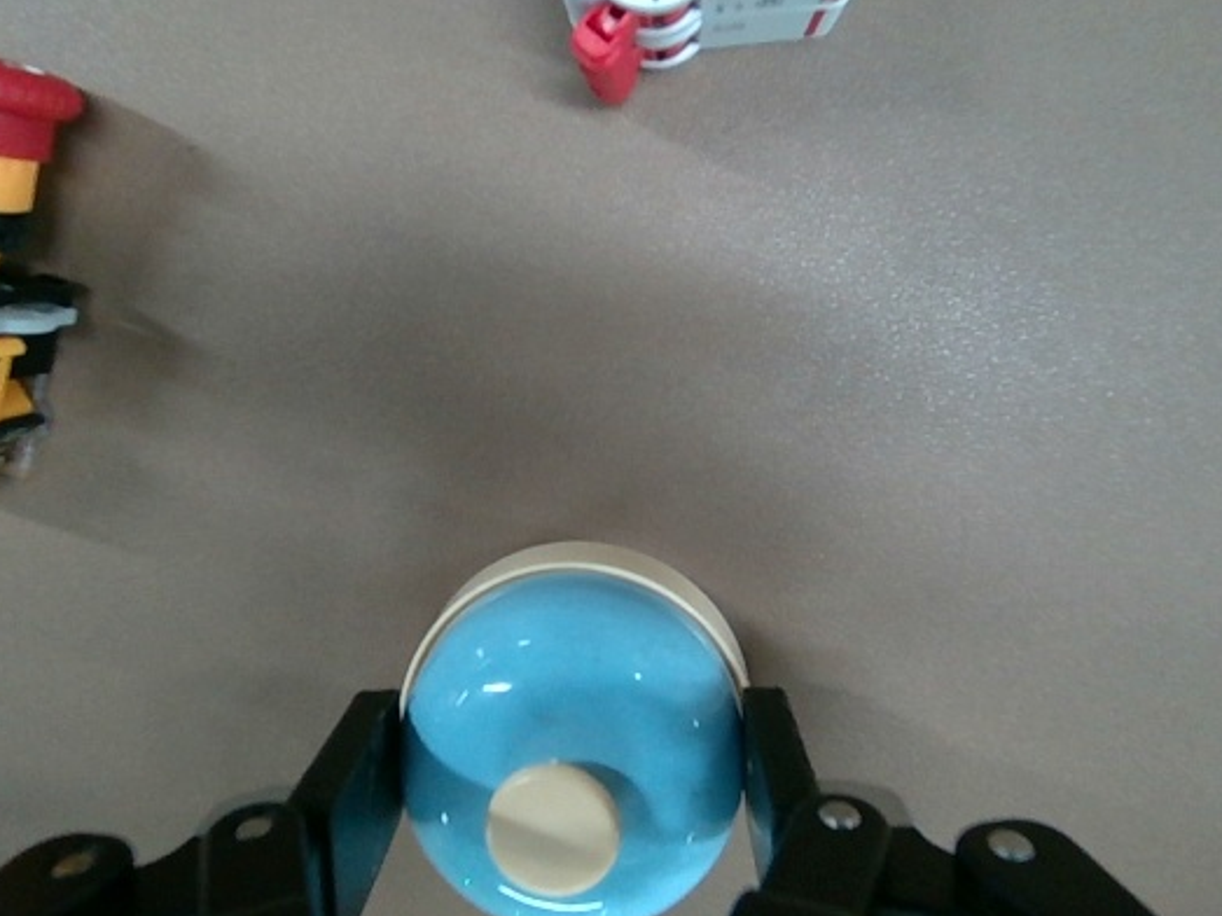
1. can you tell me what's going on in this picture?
a black gripper is holding a round, shiny object on a plain grey-brown surface, with a few colourful items partly in view at the top and left edges.
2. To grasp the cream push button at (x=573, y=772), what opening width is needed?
about 19 millimeters
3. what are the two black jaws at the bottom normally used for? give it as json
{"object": "gripper jaws", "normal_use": "grabbing and holding objects"}
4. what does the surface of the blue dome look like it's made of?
glossy plastic, by the look of it
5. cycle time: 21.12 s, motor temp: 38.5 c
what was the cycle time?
21.12 s
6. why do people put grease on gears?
it cuts down friction and wear so the gears run smoothly.
